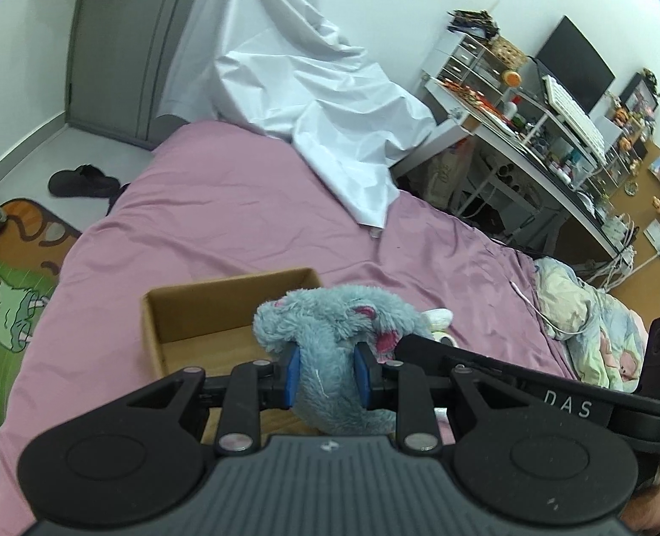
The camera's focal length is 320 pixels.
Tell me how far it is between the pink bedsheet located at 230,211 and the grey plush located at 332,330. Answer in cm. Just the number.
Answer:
32.8
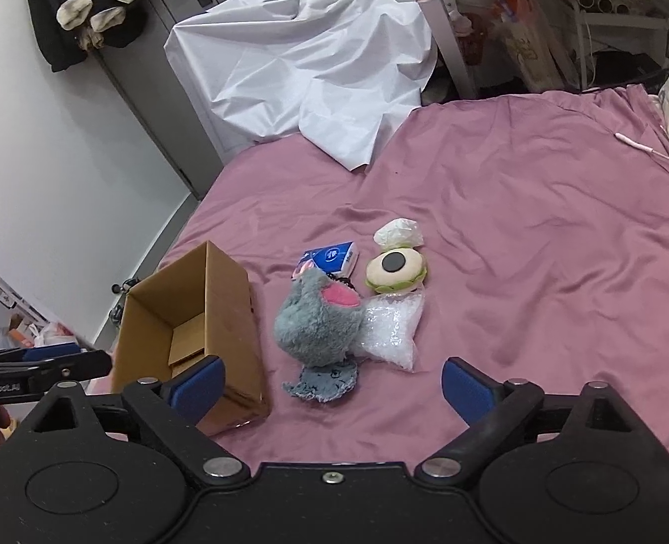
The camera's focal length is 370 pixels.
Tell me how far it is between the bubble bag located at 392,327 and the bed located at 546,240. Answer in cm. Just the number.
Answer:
18.3
